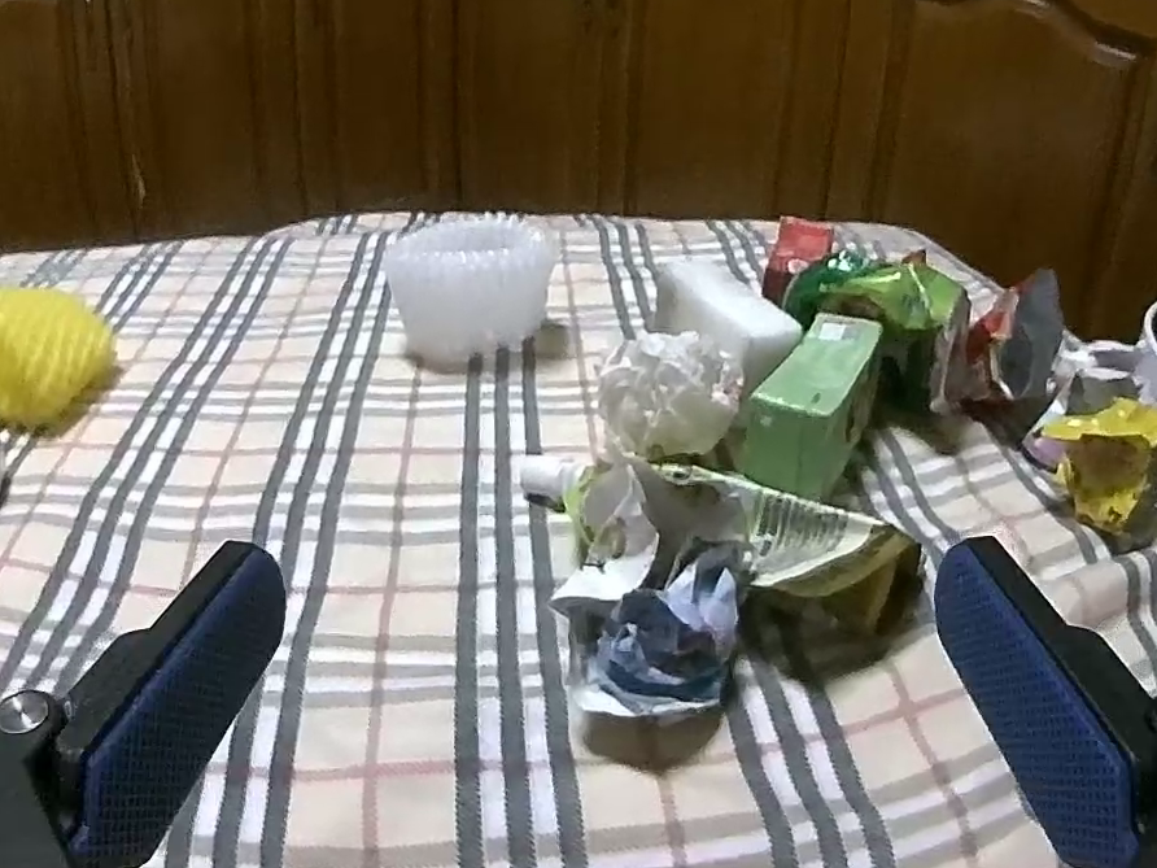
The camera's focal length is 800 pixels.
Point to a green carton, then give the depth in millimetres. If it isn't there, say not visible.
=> (812, 400), 281 mm
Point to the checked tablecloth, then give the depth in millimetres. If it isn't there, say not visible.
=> (433, 864), 163 mm
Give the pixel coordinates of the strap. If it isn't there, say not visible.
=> not visible
